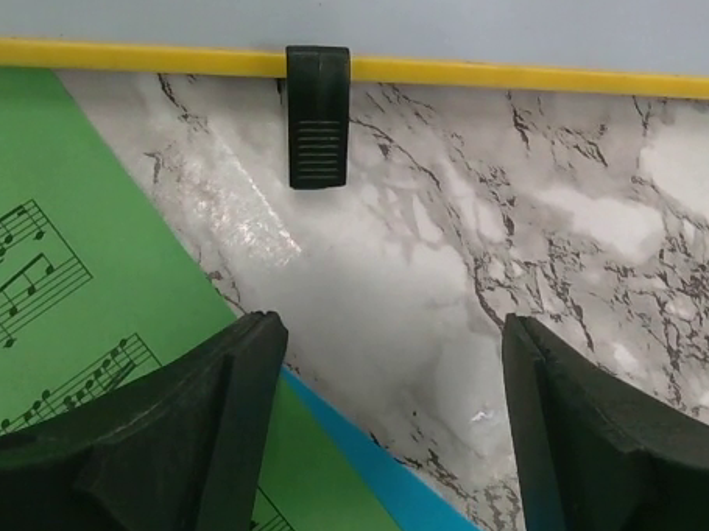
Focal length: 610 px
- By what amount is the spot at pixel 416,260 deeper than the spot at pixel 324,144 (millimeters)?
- 30 mm
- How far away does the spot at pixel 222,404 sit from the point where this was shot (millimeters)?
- 110 mm
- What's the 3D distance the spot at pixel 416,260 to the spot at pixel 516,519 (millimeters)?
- 74 mm
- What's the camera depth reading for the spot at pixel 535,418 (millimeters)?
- 109 mm
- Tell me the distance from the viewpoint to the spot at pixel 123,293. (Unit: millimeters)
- 152 mm
